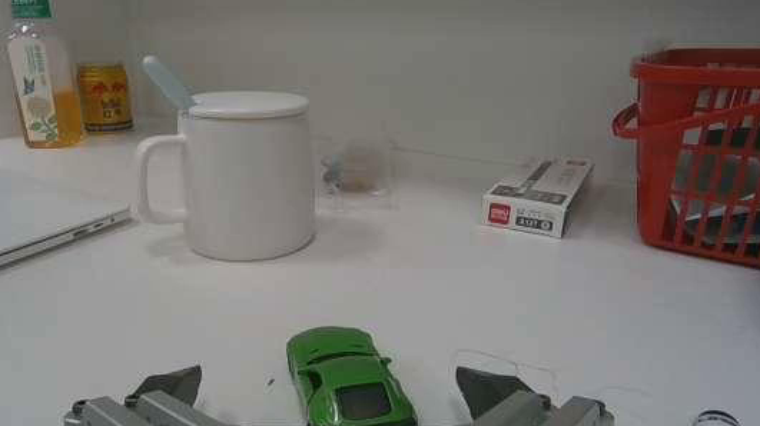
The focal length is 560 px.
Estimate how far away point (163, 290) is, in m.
0.32
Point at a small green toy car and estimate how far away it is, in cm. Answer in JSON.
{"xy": [348, 379], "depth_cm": 20.4}
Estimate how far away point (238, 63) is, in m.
0.74
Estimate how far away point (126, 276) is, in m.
0.34
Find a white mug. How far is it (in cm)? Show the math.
Location: (241, 173)
Opposite edges: (136, 154), (317, 168)
Size in the image = √((317 - 136)² + (168 - 154)²) = 182 px
Actual size ≈ 11.7 cm
Distance from the camera = focal length × actual size / size in the image = 560 × 11.7 / 182 = 36.0 cm
